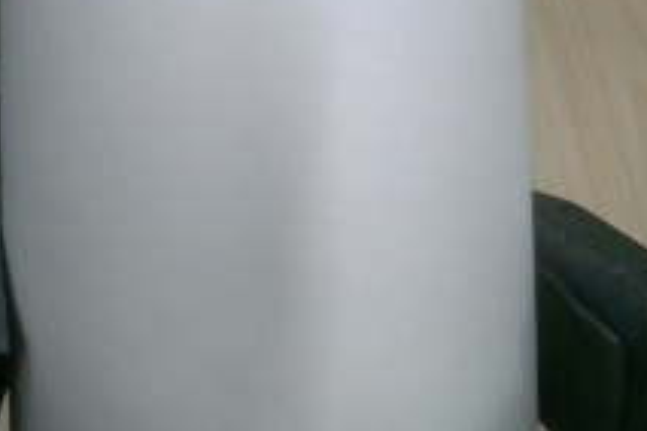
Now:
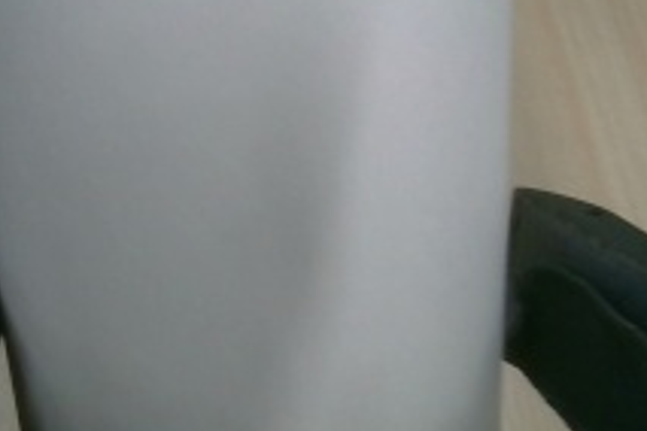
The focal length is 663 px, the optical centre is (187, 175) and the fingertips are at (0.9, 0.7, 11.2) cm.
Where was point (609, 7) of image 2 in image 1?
[544, 25]
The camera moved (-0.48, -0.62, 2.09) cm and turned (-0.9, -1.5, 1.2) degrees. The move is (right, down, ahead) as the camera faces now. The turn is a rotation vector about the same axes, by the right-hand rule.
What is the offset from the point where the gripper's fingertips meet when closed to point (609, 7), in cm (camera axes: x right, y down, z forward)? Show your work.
Same point in image 1: (544, 25)
Lens distortion: small
With the camera's turn undone = (544, 25) rotated by (0.9, 1.5, -1.2) degrees = (565, 4)
Disparity in x = 565 - 609 = -44 px
Pixels from centre = 565 - 187 = 378 px
Depth = (focal length · move right - pixels from centre · move ahead) / disparity = (663 · (-0.48) - 378 · 2.09) / (-44) = (-318.24 - 790.02) / (-44) = -1108.26 / (-44) = 25.2 cm
Right of the camera ≈ 16.2 cm
Down from the camera ≈ -6.5 cm
Offset = (right, down, depth) - fingertips = (16.2, -6.5, 25.2) - (0.9, 0.7, 11.2) = (15.3, -7.2, 14.0) cm
Between the fingers? no
